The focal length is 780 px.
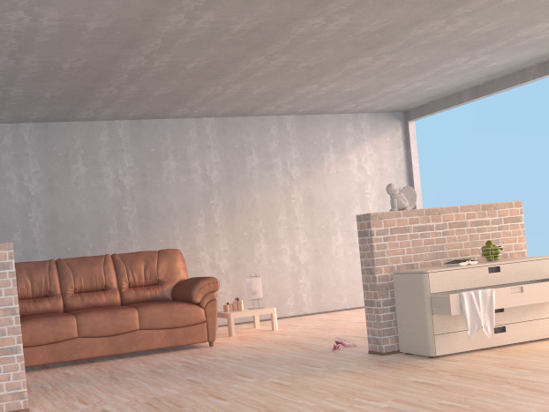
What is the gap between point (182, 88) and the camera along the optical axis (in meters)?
7.55

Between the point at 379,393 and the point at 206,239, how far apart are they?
5003mm

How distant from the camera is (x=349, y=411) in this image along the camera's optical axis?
397 cm

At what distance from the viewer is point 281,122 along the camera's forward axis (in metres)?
9.68

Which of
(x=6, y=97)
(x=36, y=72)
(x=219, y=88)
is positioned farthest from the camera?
(x=219, y=88)

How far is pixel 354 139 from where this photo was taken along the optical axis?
1009cm

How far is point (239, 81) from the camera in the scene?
751 cm

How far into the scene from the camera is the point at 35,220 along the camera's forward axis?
8.36 metres

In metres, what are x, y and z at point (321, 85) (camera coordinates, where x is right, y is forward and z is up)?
(0.47, 8.11, 1.22)

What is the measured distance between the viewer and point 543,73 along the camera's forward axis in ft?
26.8

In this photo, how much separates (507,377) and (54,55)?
12.8ft

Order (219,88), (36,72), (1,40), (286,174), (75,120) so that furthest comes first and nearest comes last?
1. (286,174)
2. (75,120)
3. (219,88)
4. (36,72)
5. (1,40)

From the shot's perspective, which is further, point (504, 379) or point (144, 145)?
point (144, 145)

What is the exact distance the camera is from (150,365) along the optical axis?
6.31 meters

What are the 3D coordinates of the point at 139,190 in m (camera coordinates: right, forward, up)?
(-1.53, 8.87, 0.18)

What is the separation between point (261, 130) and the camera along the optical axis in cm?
956

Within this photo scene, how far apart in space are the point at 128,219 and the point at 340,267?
2766mm

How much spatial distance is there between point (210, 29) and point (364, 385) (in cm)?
274

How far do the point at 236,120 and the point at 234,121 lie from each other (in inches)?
1.5

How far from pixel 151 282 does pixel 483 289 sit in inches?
141

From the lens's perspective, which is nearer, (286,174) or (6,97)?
(6,97)

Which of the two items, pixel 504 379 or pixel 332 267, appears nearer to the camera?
pixel 504 379

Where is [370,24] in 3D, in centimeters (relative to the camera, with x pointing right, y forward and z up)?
(71, 603, 136)
